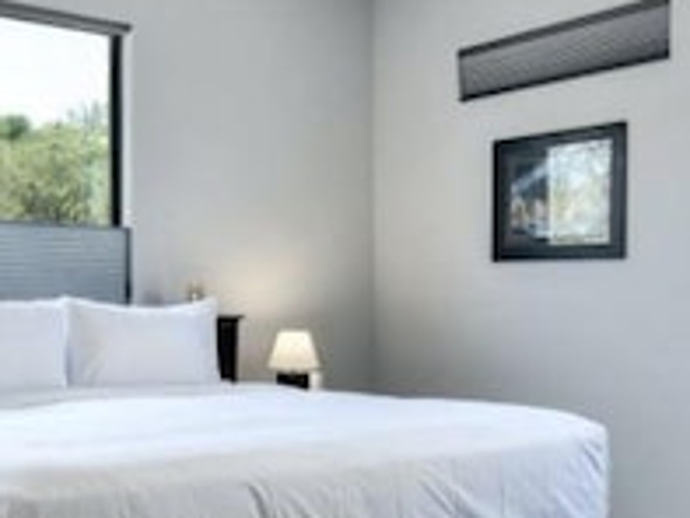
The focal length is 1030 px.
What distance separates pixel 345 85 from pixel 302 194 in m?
0.69

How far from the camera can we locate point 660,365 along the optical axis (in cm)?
433

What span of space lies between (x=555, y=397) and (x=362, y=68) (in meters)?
2.13

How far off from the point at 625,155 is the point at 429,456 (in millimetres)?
2363

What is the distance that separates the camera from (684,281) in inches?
168

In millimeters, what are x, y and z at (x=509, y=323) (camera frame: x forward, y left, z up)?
(4949, -769, -317)

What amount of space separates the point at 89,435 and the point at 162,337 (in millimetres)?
1452

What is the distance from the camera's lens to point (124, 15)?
4.70 meters

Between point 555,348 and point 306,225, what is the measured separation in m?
1.45

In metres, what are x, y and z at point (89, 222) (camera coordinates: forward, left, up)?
(4.61, 1.17, 0.16)

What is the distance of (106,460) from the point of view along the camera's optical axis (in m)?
2.16

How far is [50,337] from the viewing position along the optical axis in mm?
3720

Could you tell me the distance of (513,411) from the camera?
313cm

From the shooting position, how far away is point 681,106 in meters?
4.33

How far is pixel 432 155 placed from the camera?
212 inches

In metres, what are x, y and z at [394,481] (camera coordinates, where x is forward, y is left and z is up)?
(2.47, -0.11, -0.54)

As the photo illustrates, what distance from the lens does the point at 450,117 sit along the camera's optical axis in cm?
530
